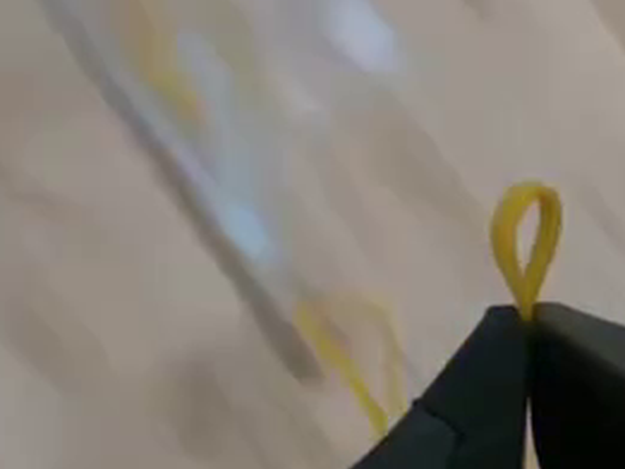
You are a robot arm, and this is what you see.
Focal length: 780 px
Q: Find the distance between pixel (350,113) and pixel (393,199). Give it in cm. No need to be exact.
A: Straight line: 4 cm.
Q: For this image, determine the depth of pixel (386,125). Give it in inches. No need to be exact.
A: Pixel (386,125) sits about 11 in away.
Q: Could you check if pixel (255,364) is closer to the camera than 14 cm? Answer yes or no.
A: No.
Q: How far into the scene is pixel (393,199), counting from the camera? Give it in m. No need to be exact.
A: Maybe 0.28 m.
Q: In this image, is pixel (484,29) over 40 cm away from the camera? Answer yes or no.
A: No.
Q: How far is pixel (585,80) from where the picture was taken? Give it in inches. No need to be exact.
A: That's 11 in.
